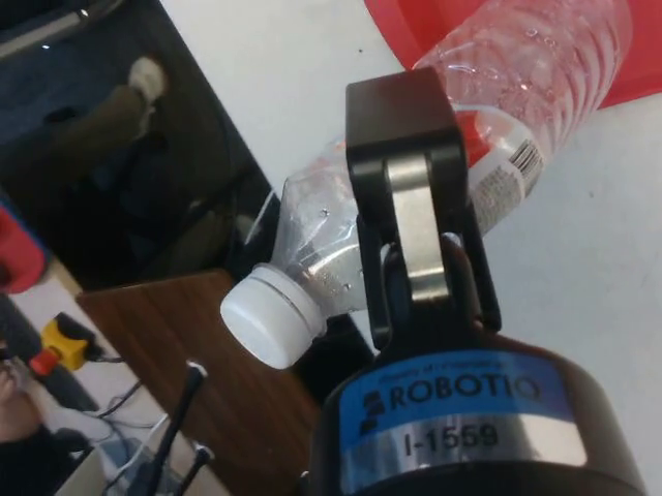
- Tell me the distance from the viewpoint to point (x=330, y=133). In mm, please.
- Maybe 552 millimeters.
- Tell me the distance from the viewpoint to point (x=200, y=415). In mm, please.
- Maybe 1110 millimeters.
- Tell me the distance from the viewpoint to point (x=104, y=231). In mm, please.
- Maybe 1943 millimeters.
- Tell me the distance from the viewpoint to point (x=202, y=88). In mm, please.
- Maybe 1660 millimeters.
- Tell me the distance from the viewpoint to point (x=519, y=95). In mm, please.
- Maybe 229 millimeters.
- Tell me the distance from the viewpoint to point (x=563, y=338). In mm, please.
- Maybe 568 millimeters.
